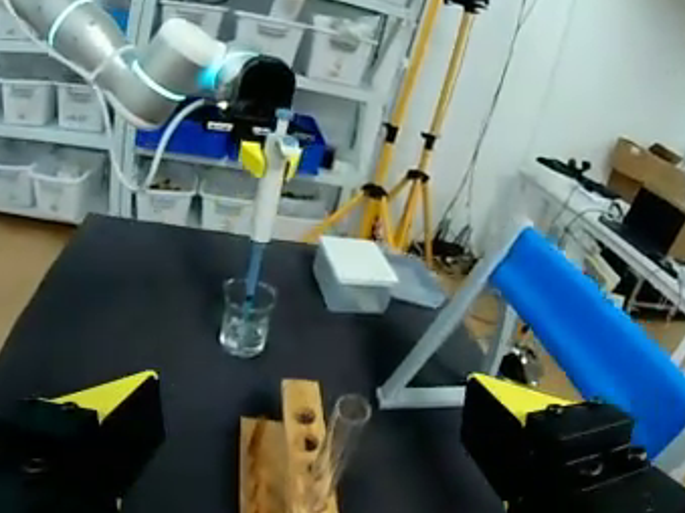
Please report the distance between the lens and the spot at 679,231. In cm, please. 156.5 cm
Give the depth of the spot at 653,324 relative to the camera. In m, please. 2.781 m
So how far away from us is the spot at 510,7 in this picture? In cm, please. 216.3 cm
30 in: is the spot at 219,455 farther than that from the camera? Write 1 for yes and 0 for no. 0
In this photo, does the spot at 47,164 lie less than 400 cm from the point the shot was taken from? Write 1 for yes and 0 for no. 1
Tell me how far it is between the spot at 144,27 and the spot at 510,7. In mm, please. 2093 mm
